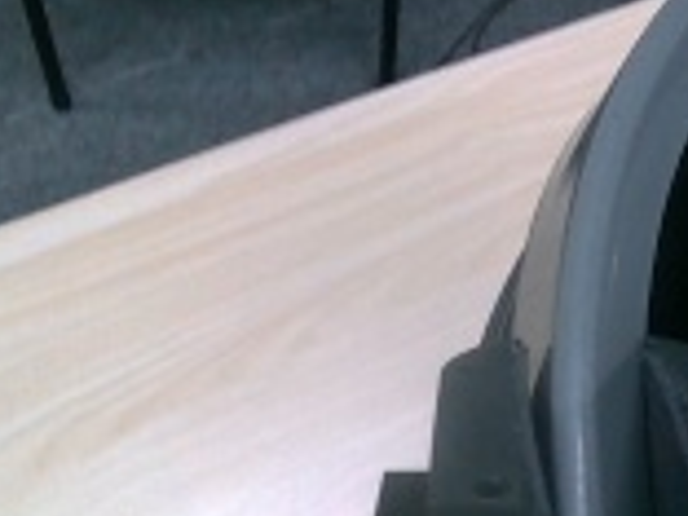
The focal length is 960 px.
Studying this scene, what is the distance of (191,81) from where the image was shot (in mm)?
1367

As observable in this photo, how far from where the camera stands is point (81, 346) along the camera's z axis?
43.2cm

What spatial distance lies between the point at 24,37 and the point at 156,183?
1007mm

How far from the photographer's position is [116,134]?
1.315 metres

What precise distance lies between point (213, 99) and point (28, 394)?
0.972 meters

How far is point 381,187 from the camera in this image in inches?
19.00

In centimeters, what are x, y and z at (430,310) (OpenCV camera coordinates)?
(4.1, 2.5, 44.8)

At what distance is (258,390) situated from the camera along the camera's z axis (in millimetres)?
424

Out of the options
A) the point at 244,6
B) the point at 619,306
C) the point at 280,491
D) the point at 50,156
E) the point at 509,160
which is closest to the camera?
the point at 619,306

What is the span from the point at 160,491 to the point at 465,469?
0.343 metres

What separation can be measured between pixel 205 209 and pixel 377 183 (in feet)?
0.274

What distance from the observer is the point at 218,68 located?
1.382 metres

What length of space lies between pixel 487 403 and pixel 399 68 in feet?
4.434

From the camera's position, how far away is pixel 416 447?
1.351 feet

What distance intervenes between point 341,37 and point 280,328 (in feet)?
3.419

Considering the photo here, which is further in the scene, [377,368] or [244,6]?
[244,6]

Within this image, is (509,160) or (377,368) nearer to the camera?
(377,368)

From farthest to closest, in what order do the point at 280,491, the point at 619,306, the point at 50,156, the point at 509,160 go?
1. the point at 50,156
2. the point at 509,160
3. the point at 280,491
4. the point at 619,306

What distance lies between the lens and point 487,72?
52.6 centimetres

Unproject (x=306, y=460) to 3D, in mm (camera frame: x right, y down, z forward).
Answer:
(-15, 87, 408)

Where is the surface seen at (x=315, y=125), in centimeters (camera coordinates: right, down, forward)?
(-1.2, -6.6, 50.1)

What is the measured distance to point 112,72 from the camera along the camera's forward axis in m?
1.369

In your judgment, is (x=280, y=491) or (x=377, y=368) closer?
(x=280, y=491)
